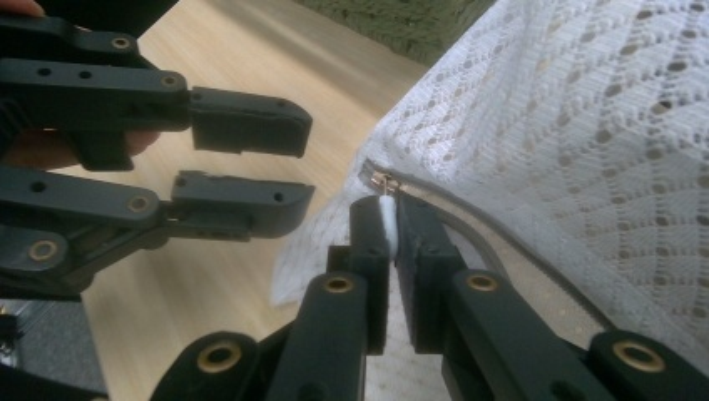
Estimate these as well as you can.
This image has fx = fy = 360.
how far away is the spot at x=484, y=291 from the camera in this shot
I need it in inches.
2.6 inches
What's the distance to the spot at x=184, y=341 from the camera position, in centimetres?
16.7 centimetres
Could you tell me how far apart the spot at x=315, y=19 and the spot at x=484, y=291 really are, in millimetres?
218 millimetres
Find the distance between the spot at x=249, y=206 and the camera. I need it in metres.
0.109 metres
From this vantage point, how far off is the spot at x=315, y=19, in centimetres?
23.2 centimetres
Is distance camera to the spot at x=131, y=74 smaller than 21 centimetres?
yes
